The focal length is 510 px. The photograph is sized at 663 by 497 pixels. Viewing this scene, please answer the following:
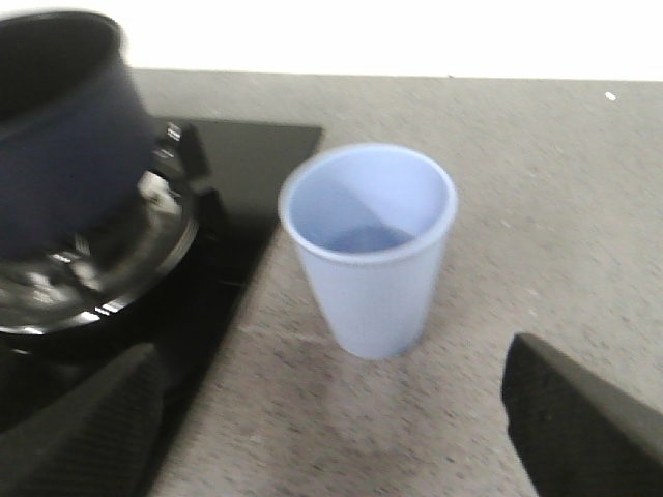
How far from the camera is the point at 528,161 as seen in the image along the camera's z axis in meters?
0.416

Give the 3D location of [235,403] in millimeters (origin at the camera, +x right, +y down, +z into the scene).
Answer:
(-58, 96, 294)

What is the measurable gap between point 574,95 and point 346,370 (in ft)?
1.118

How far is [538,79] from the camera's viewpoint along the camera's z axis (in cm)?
49.4

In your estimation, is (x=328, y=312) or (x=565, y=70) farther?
(x=565, y=70)

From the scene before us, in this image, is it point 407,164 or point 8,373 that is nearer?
point 407,164

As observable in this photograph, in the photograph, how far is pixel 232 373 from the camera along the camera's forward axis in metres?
0.308

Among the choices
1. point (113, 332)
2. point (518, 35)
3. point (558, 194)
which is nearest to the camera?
point (113, 332)

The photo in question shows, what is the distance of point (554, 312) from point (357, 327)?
0.421 ft

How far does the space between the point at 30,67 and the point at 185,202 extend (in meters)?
0.142

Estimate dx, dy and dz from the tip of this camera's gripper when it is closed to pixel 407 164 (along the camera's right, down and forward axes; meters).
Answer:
(0.038, -0.071, 0.153)

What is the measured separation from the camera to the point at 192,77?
0.573 meters

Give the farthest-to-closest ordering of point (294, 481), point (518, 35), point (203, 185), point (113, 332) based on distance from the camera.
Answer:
point (518, 35), point (203, 185), point (113, 332), point (294, 481)

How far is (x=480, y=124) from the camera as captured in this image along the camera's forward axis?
1.495ft

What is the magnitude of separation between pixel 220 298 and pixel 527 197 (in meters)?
0.239

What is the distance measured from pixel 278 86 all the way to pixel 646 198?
35.9 centimetres

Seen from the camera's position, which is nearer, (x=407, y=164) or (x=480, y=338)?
(x=407, y=164)

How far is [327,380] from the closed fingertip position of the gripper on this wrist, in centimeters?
18.8

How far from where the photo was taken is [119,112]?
304 mm

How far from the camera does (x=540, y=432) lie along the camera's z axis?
0.325ft

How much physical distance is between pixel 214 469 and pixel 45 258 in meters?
0.179

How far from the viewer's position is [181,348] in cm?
32.3

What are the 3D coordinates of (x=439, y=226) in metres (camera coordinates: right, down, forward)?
(0.047, -0.005, 0.227)

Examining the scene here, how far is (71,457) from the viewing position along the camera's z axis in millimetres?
77

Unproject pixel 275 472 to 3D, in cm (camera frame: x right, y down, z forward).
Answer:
(-3.1, 12.2, 26.4)

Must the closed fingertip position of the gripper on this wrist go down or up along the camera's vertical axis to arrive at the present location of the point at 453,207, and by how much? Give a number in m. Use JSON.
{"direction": "up", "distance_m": 0.046}

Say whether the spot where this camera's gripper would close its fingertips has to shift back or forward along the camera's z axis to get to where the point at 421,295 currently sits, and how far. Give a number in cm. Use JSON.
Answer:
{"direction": "forward", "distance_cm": 14.4}
